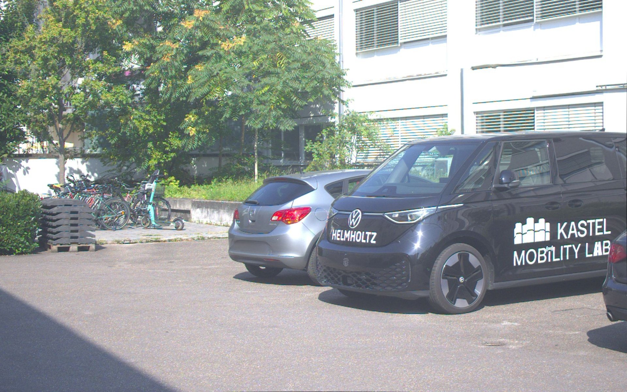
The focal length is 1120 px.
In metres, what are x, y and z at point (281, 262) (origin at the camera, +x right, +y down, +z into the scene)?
(-0.38, 0.89, 14.08)

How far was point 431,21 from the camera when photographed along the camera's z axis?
93.4ft

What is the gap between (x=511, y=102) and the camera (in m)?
25.9

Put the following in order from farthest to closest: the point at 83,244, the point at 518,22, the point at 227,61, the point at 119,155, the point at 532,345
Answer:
the point at 119,155, the point at 227,61, the point at 518,22, the point at 83,244, the point at 532,345

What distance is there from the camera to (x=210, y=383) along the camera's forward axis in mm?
8019

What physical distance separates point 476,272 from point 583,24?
13846 mm

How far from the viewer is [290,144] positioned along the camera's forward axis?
31413 millimetres

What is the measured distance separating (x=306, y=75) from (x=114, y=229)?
20.2ft

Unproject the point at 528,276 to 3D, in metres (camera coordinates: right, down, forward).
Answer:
(2.33, 0.90, 11.99)

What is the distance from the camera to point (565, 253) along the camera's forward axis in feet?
40.3

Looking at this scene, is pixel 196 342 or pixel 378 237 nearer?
pixel 196 342

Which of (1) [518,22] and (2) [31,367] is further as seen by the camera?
(1) [518,22]

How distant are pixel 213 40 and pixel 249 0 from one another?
1902 millimetres

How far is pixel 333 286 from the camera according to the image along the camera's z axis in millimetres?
12368

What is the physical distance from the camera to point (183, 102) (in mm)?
32263

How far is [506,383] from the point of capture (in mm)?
8035

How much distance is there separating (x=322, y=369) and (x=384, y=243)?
349cm

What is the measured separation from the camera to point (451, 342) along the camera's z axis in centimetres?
1013

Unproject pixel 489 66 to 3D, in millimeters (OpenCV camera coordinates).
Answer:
(4228, -2968, 26594)

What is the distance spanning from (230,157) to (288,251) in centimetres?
2168

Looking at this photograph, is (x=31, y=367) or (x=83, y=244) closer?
(x=31, y=367)

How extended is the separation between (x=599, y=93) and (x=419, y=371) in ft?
53.3

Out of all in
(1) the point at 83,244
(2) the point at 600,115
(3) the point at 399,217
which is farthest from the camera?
(2) the point at 600,115
